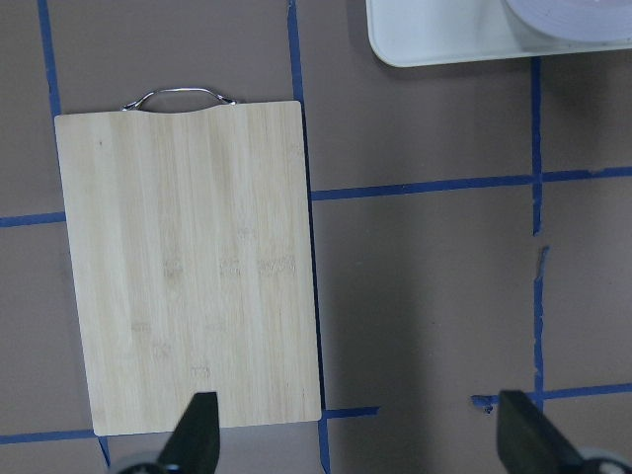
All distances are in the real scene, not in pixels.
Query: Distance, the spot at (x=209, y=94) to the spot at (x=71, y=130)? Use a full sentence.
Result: The distance of the spot at (x=209, y=94) from the spot at (x=71, y=130) is about 136 mm.
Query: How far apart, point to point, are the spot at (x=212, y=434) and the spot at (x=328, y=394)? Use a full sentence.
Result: distance from the spot at (x=212, y=434) to the spot at (x=328, y=394) is roughly 370 mm
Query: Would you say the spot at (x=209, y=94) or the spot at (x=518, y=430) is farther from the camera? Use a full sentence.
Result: In terms of distance to the camera, between the spot at (x=209, y=94) and the spot at (x=518, y=430) the larger belongs to the spot at (x=209, y=94).
